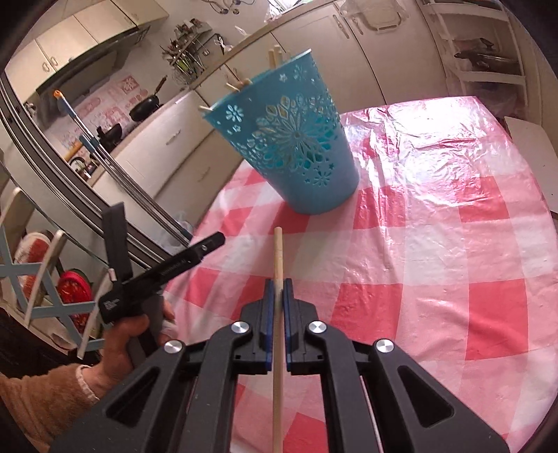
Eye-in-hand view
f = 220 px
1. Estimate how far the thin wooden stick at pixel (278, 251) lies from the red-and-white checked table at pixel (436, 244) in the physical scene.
13.0cm
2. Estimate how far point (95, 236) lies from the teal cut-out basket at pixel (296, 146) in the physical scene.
68.3cm
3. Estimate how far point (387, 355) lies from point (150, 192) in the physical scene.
125.7cm
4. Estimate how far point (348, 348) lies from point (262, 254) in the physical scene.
19.3cm
